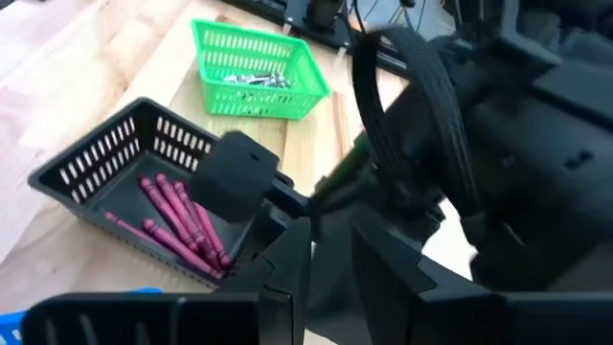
> Nudging the magenta crayon at pixel (165,209) sideways with fingers on its right side in the camera's view: away from the gripper or toward the gripper?
Away from the gripper
> A puck slides from the magenta crayon at pixel (165,209) horizontally toward the right border of the image. Will it go over the image's central vertical line?
Yes
